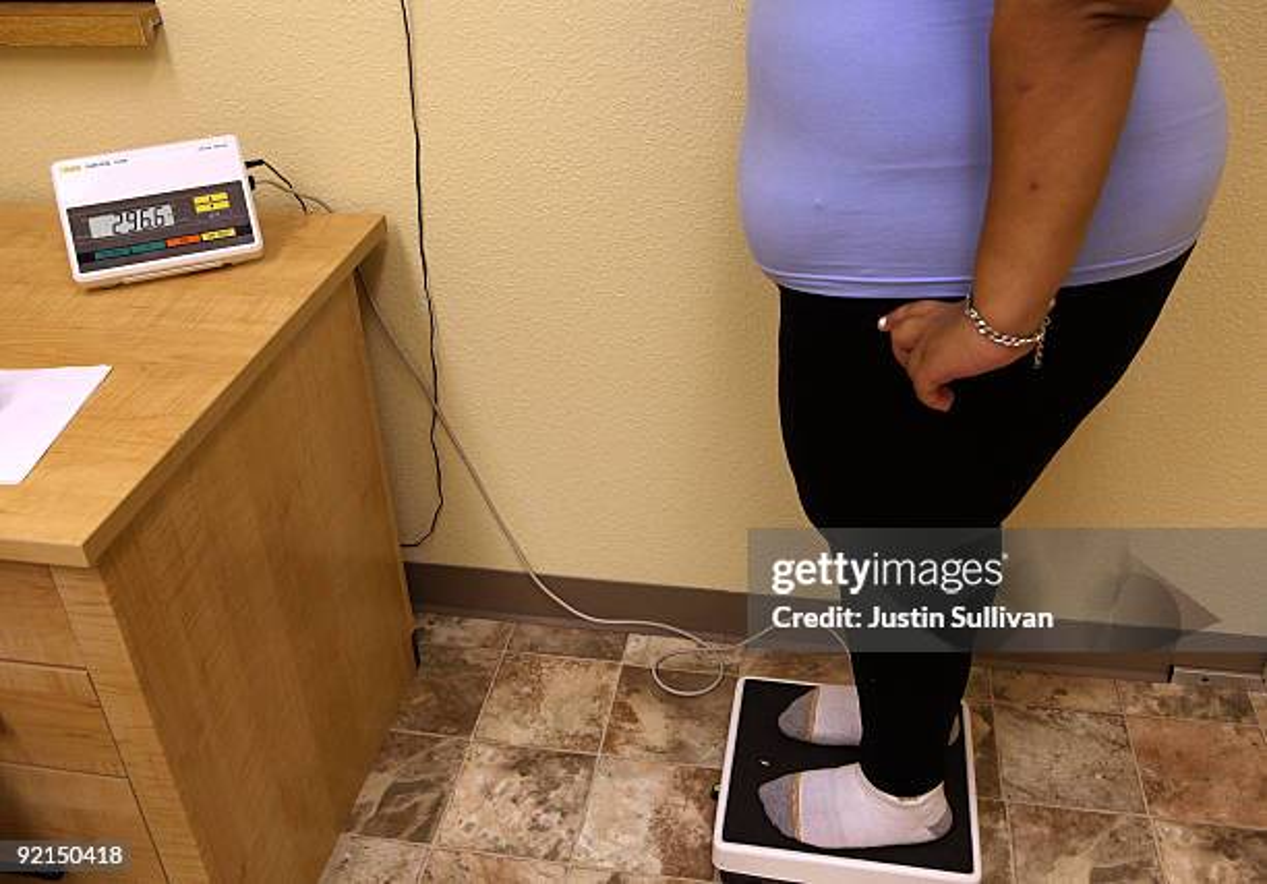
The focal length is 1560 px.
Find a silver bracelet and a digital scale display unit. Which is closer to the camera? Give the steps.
Silver bracelet: at (1005, 336), depth ≈ 124.8 cm
Digital scale display unit: at (156, 212), depth ≈ 165.3 cm
Comparison: 124.8 < 165.3
Closer to the camera: silver bracelet
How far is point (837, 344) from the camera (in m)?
1.36
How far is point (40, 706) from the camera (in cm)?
143.0
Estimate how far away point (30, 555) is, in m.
1.31
